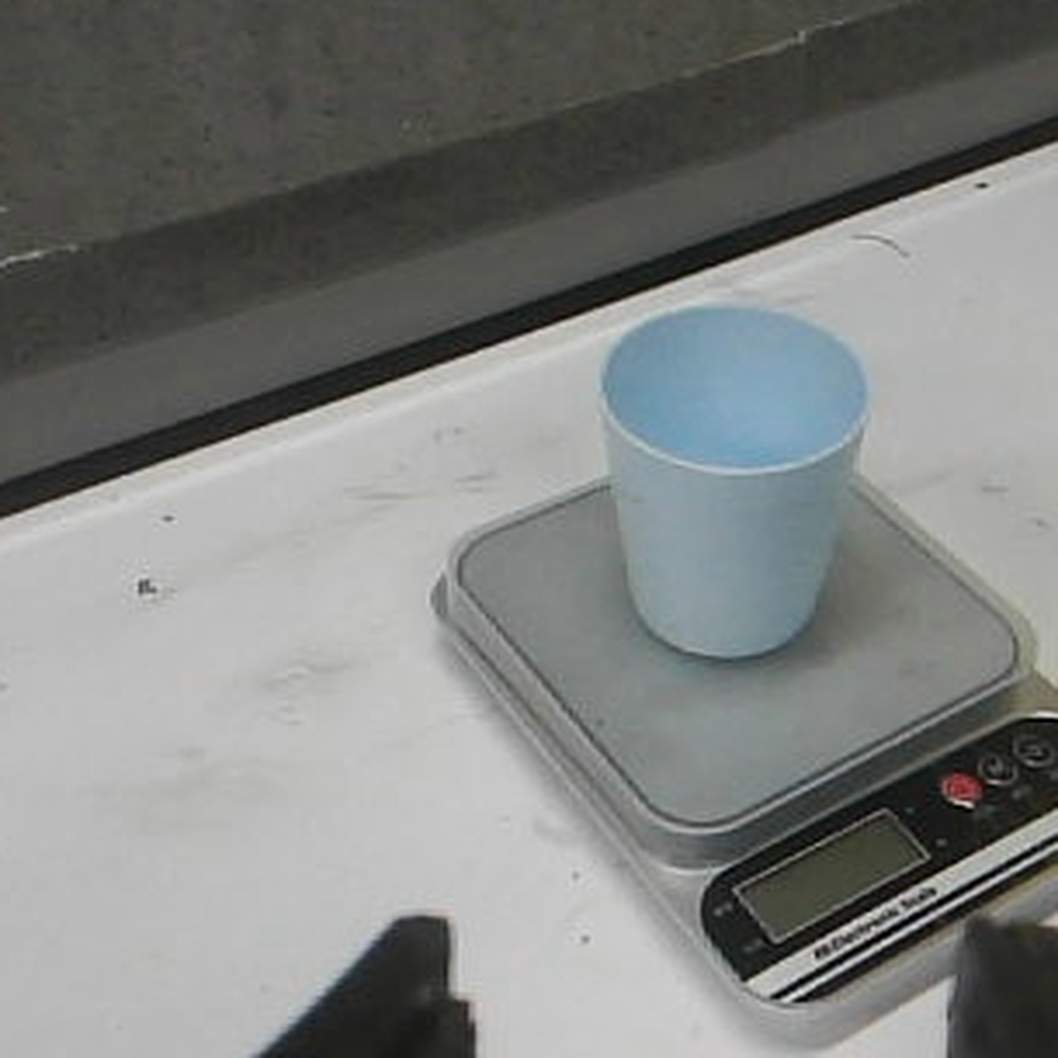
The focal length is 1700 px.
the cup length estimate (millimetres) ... 101
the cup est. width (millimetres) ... 64
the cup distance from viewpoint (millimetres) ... 502
